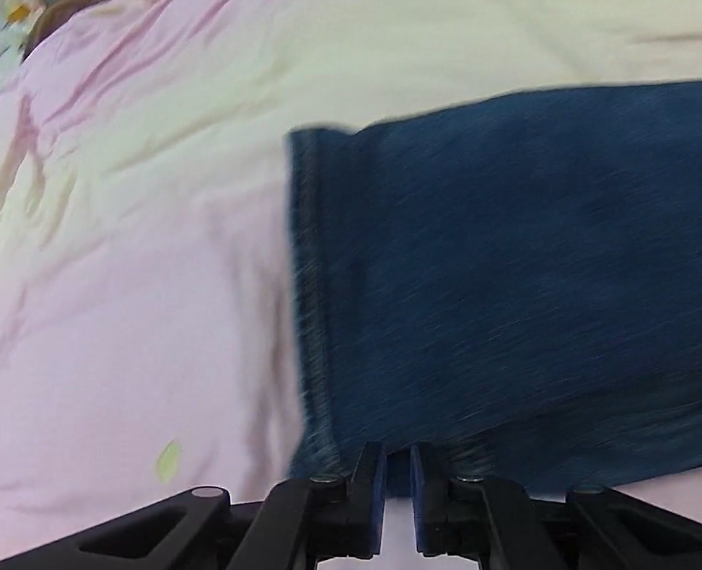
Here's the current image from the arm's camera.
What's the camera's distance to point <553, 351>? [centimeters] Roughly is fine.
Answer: 19 cm
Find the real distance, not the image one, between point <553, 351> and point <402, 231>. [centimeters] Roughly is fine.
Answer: 9 cm
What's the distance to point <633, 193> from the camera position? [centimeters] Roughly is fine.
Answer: 22 cm
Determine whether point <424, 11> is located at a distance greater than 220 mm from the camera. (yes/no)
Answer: yes
